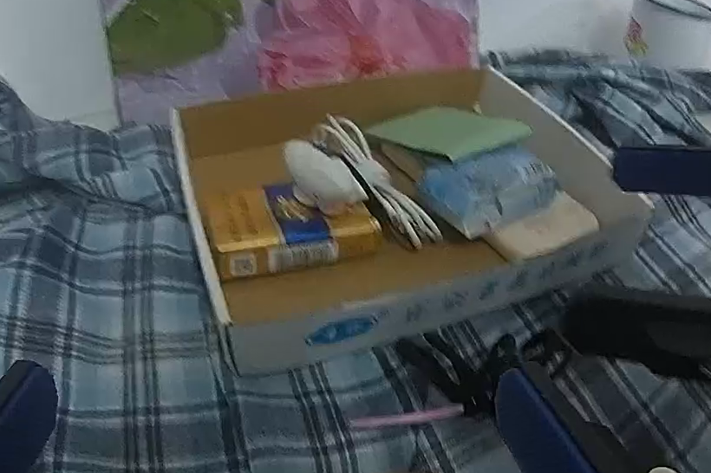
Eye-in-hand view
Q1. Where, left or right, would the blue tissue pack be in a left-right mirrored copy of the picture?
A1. left

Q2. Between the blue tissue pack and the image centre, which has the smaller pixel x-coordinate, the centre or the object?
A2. the centre

